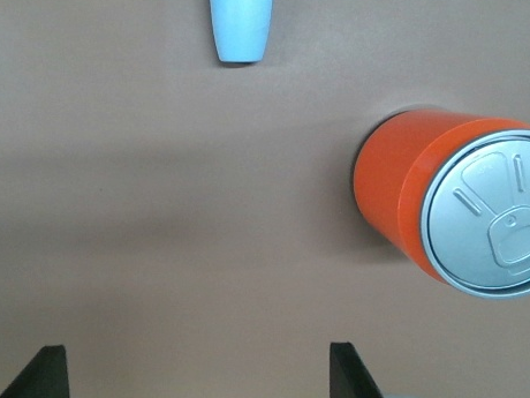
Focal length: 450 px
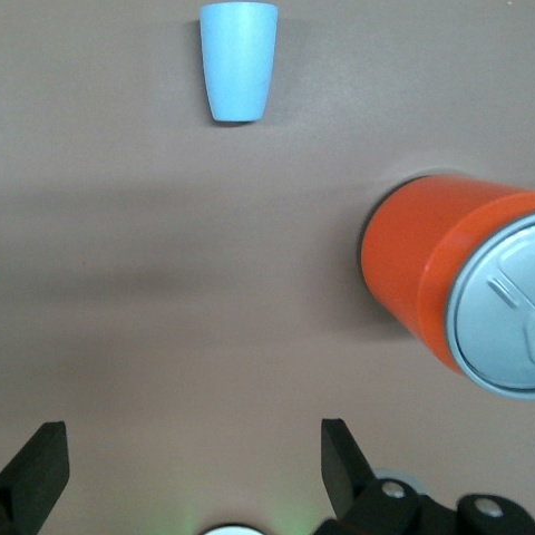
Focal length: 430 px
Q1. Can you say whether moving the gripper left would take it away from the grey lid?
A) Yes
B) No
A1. A

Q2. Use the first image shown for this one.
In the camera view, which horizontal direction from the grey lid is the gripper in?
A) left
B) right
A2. A

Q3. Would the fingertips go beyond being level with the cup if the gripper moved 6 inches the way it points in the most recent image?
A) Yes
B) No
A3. B

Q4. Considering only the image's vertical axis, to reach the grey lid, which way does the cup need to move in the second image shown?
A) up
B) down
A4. B

